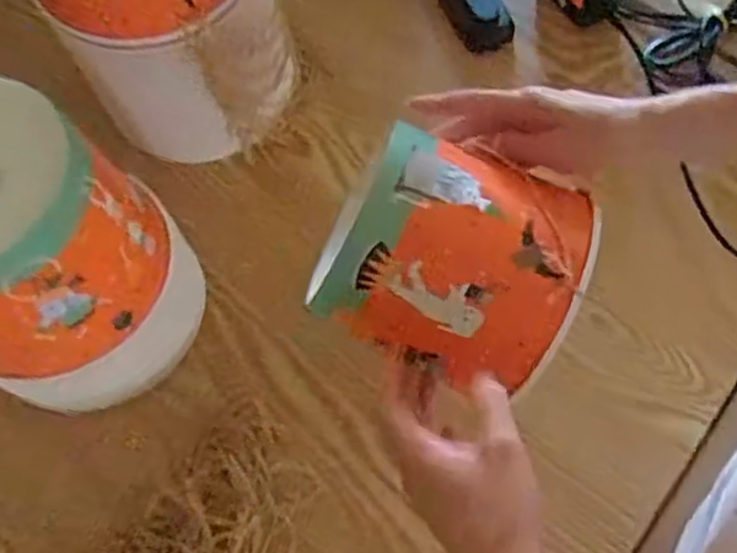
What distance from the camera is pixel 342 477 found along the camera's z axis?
599 mm

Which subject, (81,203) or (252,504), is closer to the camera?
(81,203)

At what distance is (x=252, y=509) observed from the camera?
0.572 metres

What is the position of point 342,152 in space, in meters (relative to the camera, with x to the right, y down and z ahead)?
(-0.021, -0.112, 0.710)

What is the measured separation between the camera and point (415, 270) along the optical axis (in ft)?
1.474

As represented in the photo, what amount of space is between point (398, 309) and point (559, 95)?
6.46 inches

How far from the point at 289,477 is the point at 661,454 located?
10.76 inches

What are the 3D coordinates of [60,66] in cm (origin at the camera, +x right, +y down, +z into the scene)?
(-31.0, -21.7, 84.5)

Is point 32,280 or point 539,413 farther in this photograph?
point 539,413

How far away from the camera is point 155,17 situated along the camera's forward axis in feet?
1.782

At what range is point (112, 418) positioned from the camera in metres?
0.625

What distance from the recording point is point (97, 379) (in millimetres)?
611

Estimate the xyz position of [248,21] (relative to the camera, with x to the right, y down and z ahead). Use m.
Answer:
(-0.090, -0.198, 0.617)

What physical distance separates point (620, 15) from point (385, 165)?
1.149 ft

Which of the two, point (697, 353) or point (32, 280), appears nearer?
point (32, 280)

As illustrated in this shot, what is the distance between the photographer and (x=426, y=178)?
451 mm

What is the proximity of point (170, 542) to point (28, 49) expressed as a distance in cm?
53.3

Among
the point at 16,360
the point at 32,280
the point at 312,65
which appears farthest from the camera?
the point at 312,65

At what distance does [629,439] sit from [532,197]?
0.219 metres

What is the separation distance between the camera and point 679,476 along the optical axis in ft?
1.870

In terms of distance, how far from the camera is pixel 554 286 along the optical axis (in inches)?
17.37

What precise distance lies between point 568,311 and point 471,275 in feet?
0.193

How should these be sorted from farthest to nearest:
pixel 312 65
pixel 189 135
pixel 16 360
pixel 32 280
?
pixel 189 135 > pixel 312 65 > pixel 16 360 > pixel 32 280
